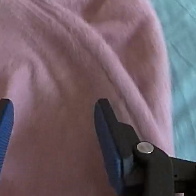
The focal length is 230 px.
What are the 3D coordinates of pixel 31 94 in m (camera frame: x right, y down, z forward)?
(-0.052, -0.002, 0.175)

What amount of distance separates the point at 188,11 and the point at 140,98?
7.6 centimetres

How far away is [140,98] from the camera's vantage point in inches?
5.18

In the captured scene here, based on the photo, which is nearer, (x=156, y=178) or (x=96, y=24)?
(x=156, y=178)

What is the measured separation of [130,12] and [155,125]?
0.085m

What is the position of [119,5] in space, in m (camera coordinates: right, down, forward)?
(0.019, -0.070, 0.164)

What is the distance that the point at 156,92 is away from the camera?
13.1 centimetres

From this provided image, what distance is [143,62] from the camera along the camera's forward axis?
143 mm

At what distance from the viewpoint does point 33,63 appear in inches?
7.21

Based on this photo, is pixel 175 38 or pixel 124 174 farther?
pixel 175 38

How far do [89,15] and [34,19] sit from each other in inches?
2.11

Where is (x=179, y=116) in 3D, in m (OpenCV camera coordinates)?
(0.051, 0.013, 0.135)

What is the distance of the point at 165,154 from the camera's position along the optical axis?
0.083 metres

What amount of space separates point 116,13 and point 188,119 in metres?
0.093

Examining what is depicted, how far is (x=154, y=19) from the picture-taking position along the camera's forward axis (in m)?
0.153

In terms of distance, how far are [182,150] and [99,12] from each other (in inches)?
4.67

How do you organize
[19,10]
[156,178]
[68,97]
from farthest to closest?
[19,10], [68,97], [156,178]

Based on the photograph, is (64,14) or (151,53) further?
(64,14)

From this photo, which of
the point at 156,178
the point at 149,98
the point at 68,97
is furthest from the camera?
the point at 68,97

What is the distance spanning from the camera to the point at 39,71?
178mm

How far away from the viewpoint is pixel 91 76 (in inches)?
5.97

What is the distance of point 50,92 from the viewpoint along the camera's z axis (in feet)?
0.552
